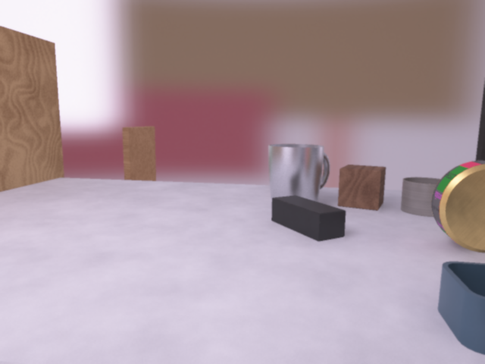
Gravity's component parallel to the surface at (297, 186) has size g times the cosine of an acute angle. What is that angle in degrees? About 6 deg
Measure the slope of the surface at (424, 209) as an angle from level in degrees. About 89 deg
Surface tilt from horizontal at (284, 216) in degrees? About 90 deg
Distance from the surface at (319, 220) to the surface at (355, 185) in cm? About 17 centimeters
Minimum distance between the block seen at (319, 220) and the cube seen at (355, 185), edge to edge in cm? About 10 centimeters
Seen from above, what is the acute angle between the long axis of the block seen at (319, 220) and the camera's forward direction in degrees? About 28 deg
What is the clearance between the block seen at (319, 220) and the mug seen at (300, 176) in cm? About 4 centimeters
